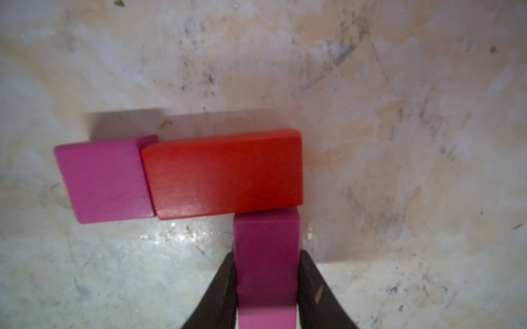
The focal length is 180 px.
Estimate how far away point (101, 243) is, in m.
0.094
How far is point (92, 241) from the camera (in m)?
0.093
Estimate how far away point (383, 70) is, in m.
0.082
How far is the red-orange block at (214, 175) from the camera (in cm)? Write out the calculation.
Actual size ≈ 6.1 cm
Endpoints: (148, 182), (302, 167)
Size in pixels = √((302 - 148)² + (182 - 167)²) = 155 px
Depth = focal length × actual size / size in pixels = 180 × 6.1 / 155 = 7.1 cm
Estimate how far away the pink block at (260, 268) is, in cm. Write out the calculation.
Actual size ≈ 2.7 cm
Endpoints: (236, 268), (297, 268)
Size in pixels = 297 - 236 = 61 px
Depth = focal length × actual size / size in pixels = 180 × 2.7 / 61 = 8.0 cm
